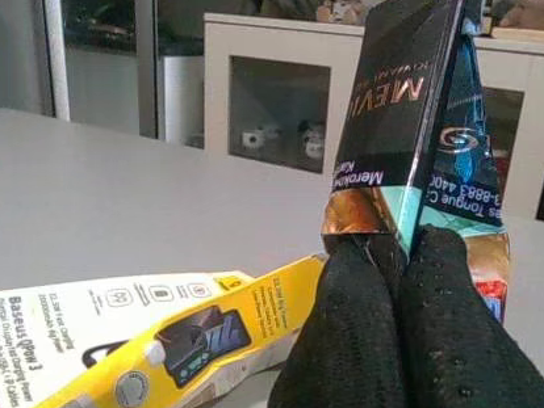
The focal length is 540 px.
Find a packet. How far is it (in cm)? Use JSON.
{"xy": [415, 167], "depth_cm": 10.0}
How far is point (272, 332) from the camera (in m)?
0.27
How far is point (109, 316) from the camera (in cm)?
27.5
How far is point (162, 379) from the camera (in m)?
0.22
